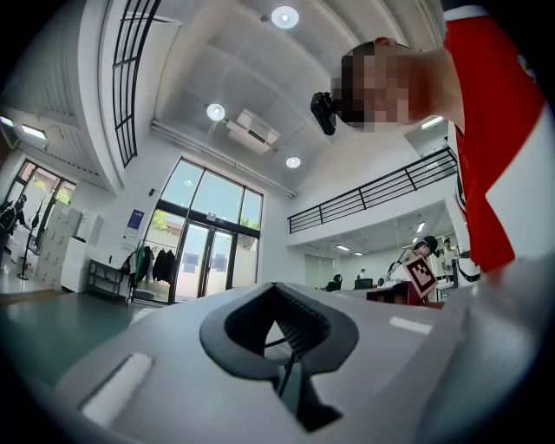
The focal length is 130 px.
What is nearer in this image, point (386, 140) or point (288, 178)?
point (386, 140)

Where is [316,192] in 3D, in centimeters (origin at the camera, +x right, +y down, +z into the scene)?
(167.2, -113.7, 508.1)

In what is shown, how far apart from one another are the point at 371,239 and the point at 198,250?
21.542 ft

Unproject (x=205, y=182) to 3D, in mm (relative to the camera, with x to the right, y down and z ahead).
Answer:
(-2384, -1276, 4028)

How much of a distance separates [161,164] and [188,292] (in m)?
3.636

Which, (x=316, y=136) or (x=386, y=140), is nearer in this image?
(x=386, y=140)

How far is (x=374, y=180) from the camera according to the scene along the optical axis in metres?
3.362

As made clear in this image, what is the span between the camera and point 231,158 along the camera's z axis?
4118mm

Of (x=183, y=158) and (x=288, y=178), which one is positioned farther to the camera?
(x=288, y=178)

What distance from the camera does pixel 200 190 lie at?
151.70 inches

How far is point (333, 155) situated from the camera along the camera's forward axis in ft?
16.129

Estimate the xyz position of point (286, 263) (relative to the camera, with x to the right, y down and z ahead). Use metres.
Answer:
(0.437, 1.709, 5.012)

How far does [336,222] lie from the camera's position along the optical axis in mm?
4025

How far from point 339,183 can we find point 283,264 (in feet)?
12.124

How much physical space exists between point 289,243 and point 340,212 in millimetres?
2327

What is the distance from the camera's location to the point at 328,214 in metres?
4.440

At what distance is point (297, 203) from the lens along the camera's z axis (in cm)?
573.5

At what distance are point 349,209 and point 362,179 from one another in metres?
1.133

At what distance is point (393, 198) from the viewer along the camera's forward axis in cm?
288.7

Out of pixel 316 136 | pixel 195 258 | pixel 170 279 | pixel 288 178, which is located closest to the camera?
pixel 170 279

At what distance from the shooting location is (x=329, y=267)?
23.506ft

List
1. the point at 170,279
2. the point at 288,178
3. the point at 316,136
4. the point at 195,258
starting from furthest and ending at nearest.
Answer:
the point at 288,178
the point at 316,136
the point at 195,258
the point at 170,279

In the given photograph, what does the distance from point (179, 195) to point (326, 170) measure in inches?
211.66
